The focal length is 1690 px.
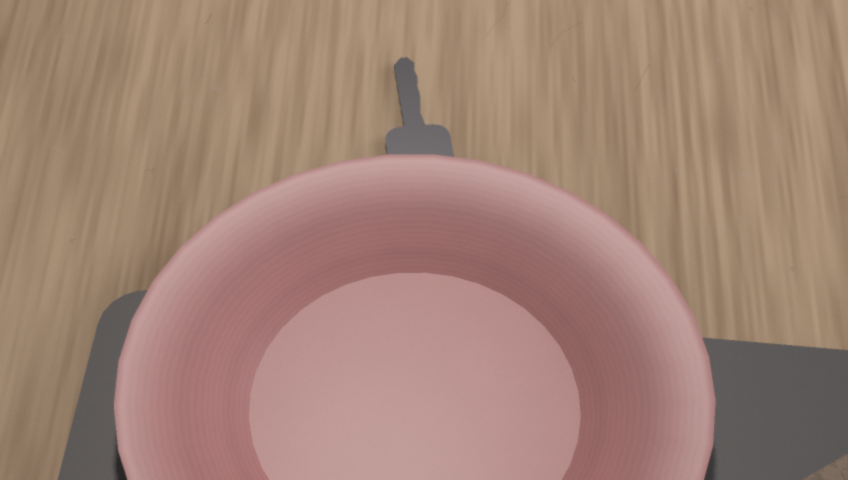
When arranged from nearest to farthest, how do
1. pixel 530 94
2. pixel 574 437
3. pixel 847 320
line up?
pixel 574 437
pixel 847 320
pixel 530 94

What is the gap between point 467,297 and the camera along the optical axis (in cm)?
52.7

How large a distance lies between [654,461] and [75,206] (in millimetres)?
207

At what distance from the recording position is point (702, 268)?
542mm

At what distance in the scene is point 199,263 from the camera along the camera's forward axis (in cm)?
51.8

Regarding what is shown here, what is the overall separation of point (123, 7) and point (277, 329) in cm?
15.8

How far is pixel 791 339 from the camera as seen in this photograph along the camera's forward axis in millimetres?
526

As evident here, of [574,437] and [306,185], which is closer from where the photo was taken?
[574,437]

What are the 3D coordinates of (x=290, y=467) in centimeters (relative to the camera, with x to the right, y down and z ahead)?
(-3.9, 6.6, 48.9)

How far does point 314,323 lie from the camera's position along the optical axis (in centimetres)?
52.0

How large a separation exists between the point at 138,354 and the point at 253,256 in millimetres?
51

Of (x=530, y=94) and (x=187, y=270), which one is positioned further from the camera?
(x=530, y=94)

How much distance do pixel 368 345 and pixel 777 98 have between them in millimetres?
178

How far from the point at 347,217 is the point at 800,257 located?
0.147m

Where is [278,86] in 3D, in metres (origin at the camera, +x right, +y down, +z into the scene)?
(-0.051, -0.053, 0.587)

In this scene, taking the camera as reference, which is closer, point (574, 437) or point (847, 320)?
point (574, 437)

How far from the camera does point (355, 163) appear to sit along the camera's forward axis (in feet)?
1.779

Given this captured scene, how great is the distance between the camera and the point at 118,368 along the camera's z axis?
0.493m

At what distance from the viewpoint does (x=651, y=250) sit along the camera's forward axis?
546 mm

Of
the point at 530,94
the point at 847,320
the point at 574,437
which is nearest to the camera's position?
the point at 574,437

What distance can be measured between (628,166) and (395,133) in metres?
0.079

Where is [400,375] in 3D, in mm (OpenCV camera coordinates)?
(-7, 41, 509)

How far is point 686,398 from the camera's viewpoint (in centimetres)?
49.2
